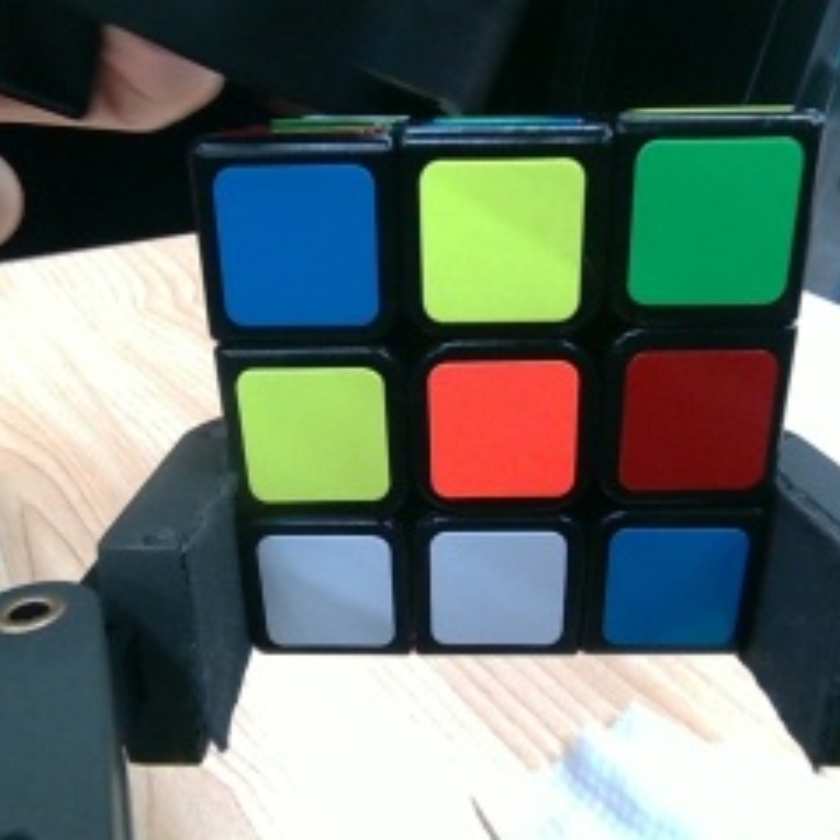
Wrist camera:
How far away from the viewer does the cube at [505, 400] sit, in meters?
The camera is 0.079 m from the cube at [505, 400].
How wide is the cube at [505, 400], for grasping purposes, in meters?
Looks like 0.058 m.
